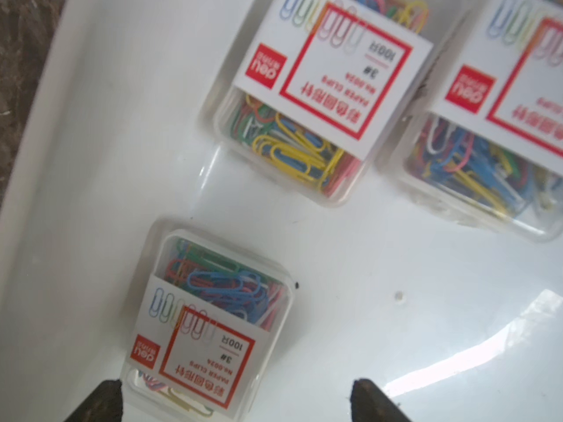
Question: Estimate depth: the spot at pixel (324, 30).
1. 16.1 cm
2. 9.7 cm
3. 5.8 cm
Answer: 2. 9.7 cm

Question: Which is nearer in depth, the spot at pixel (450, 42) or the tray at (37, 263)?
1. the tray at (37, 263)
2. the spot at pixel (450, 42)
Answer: 2. the spot at pixel (450, 42)

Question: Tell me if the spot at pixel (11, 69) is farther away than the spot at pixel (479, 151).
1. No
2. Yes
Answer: 2. Yes

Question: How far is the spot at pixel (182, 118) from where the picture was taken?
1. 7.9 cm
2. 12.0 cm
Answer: 2. 12.0 cm

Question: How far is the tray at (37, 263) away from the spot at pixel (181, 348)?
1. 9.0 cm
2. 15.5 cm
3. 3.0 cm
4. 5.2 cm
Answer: 1. 9.0 cm

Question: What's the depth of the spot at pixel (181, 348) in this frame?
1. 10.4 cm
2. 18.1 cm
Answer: 1. 10.4 cm

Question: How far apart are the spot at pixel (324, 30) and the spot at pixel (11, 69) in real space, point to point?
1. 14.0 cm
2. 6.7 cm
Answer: 1. 14.0 cm

